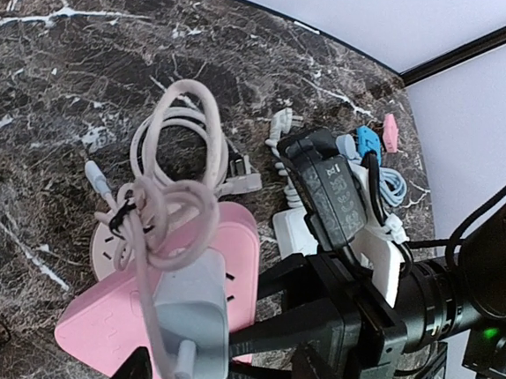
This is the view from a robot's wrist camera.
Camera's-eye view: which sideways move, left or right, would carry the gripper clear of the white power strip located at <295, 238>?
left
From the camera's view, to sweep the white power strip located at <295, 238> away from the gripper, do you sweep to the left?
no
